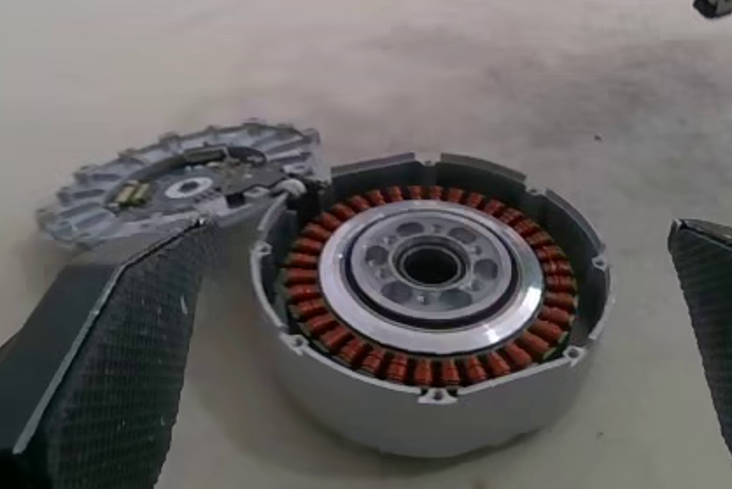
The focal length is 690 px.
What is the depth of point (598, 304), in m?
0.171
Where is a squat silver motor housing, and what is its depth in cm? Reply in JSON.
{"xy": [393, 418], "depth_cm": 14.7}
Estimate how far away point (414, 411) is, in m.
0.145
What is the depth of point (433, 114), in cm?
28.0
